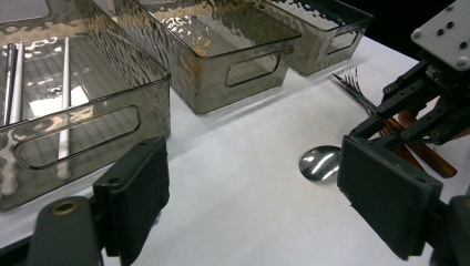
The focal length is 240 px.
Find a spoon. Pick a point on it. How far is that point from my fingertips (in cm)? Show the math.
Where the fingertips would meet: at (255, 149), depth ≈ 11.4 cm
Spoon: at (319, 162), depth ≈ 25.4 cm
Ahead = object depth - fingertip depth = 25.4 - 11.4 = 14.0 cm
Right of the fingertips ≈ 8.0 cm
Down from the fingertips ≈ 2.3 cm
Straight-line distance = sqrt(ahead^2 + right^2 + down^2) = sqrt(14.0^2 + 8.0^2 + 2.3^2) = 16.3 cm
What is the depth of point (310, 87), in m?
0.37
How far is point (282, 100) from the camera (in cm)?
33.2
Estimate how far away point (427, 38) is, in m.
0.20
